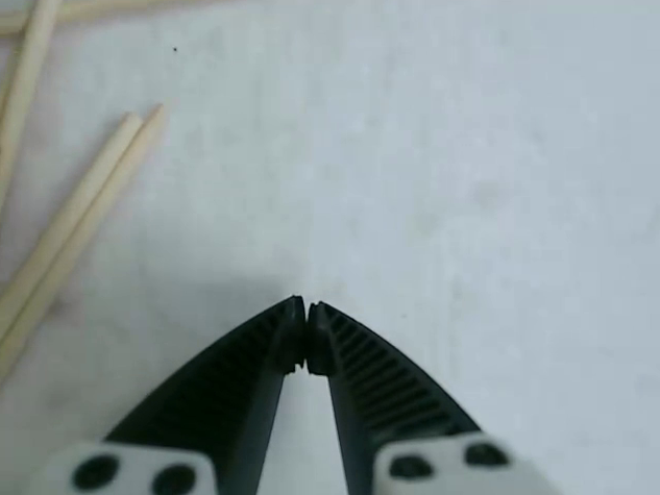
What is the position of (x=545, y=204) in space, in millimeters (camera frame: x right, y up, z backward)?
(69, 14, -153)

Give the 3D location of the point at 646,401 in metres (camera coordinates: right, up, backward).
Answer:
(0.105, -0.051, -0.159)

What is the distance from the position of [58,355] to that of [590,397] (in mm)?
159

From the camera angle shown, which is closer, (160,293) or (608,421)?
(160,293)

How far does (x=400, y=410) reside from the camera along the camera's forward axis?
0.090m

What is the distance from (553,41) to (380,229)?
0.085 m

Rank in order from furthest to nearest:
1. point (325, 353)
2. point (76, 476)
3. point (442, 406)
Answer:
point (325, 353), point (442, 406), point (76, 476)

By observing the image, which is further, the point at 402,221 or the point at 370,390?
the point at 402,221

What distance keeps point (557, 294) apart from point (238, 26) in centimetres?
12.8

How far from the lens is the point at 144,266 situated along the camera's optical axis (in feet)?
0.425

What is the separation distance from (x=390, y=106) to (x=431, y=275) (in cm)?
5.3

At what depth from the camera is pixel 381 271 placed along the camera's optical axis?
0.467 ft

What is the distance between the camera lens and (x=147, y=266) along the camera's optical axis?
13.0 centimetres

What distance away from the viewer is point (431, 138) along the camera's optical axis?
14.6cm

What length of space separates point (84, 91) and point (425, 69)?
0.098m

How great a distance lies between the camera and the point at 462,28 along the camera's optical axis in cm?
14.8

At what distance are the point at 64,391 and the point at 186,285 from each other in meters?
0.041

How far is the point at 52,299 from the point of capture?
12.4cm

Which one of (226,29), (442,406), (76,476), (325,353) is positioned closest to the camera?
(76,476)

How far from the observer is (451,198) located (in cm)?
14.7

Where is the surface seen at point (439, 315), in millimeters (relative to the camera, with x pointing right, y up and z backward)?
(33, -21, -145)

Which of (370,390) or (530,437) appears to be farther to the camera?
(530,437)

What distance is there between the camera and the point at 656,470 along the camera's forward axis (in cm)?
15.9
